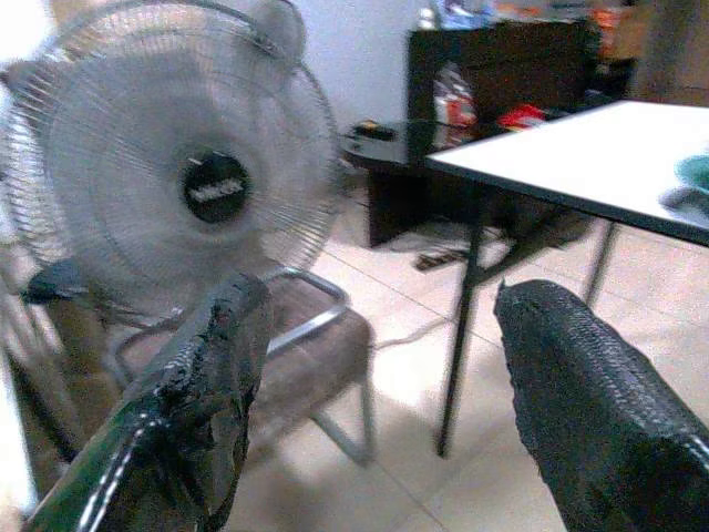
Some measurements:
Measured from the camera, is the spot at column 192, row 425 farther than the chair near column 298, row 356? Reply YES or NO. NO
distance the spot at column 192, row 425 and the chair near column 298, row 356 ~0.635 metres
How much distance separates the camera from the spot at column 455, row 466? ~0.906 metres
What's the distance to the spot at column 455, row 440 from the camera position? ~0.954 metres
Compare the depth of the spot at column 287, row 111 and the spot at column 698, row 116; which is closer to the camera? The spot at column 287, row 111
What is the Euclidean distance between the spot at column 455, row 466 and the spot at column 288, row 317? ~0.479 metres
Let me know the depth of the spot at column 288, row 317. ~0.742 metres
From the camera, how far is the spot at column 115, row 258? ~0.497 metres
